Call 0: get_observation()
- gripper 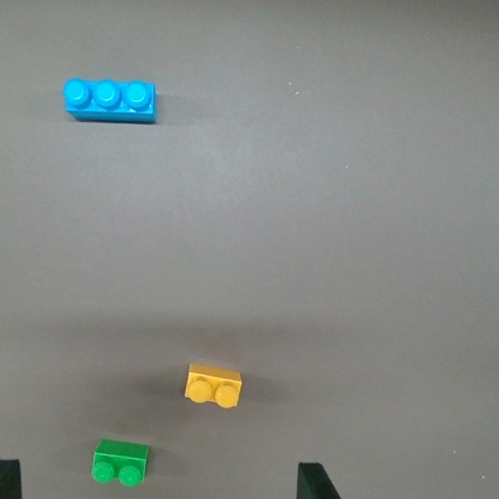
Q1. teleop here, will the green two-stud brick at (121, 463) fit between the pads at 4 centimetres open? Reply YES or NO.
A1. NO

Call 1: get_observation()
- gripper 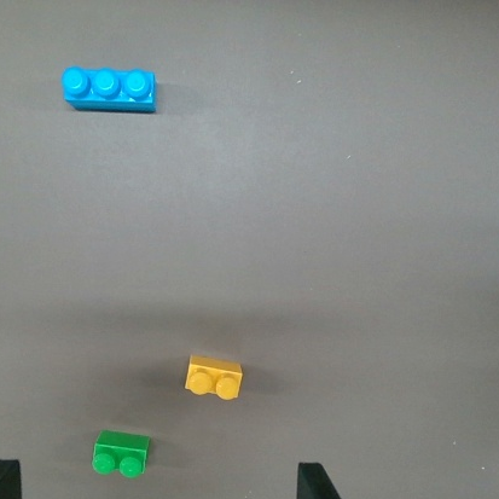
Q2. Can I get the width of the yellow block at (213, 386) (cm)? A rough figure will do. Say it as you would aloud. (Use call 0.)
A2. Four centimetres

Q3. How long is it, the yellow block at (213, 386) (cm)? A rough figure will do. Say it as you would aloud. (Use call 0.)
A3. Six centimetres

